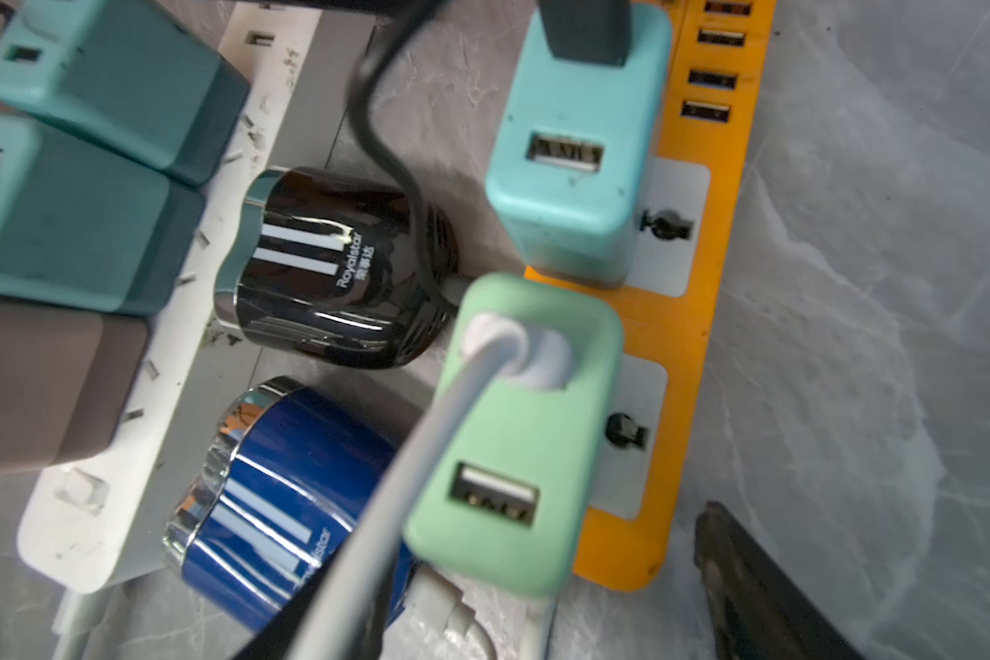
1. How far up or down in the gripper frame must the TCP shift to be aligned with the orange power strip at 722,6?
up by 10 centimeters
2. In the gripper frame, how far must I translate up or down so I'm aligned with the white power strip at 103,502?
down by 3 centimeters
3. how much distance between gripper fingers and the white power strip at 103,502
14 centimeters
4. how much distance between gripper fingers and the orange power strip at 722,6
14 centimeters
